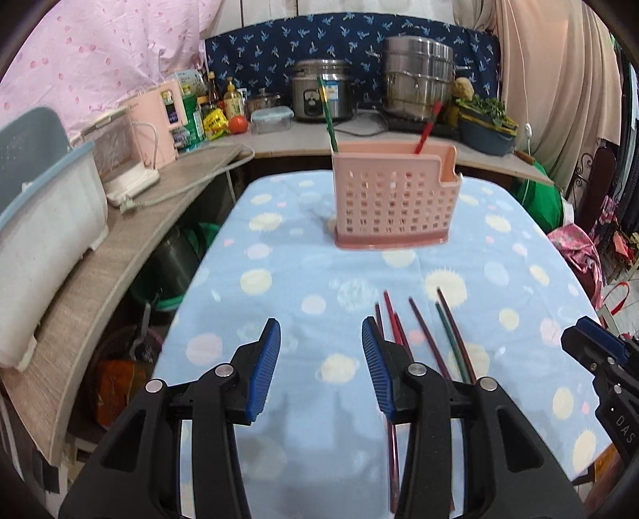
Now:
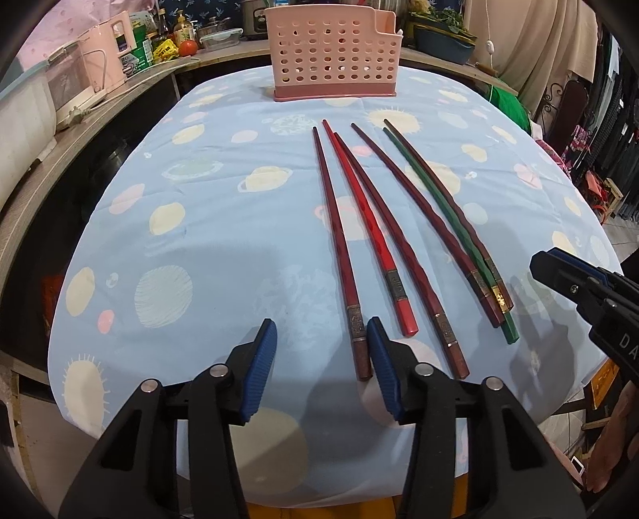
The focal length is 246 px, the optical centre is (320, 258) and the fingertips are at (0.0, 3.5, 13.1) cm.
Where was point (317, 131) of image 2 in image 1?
[380, 311]
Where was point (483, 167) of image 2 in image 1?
[512, 338]
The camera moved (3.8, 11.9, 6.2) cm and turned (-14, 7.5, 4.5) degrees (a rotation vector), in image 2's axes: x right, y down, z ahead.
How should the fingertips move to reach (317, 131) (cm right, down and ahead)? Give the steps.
In image 1: (380, 311)
Lens distortion: too large to triangulate
Estimated depth ≈ 23.4 cm
Right of the camera ≈ -0.3 cm
Down from the camera ≈ -13.3 cm
Offset = (right, down, depth) - fingertips = (-0.3, -13.3, 23.4) - (0.0, 3.5, 13.1) = (-0.3, -16.8, 10.3) cm
Between the fingers? no
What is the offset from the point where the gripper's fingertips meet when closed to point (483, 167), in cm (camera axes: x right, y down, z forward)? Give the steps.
In image 1: (512, 338)
Lens distortion: too large to triangulate
Estimated depth ≈ 20.8 cm
Right of the camera ≈ 17.5 cm
Down from the camera ≈ -9.8 cm
Offset = (right, down, depth) - fingertips = (17.5, -9.8, 20.8) - (0.0, 3.5, 13.1) = (17.5, -13.3, 7.7) cm
Between the fingers? no
